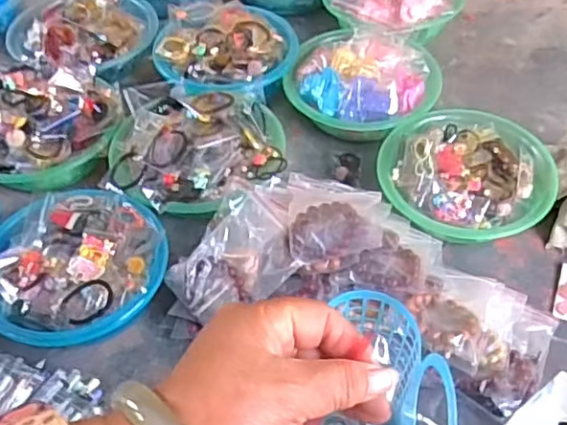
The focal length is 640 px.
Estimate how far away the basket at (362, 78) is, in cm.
99.8
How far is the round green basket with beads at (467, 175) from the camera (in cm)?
89.8
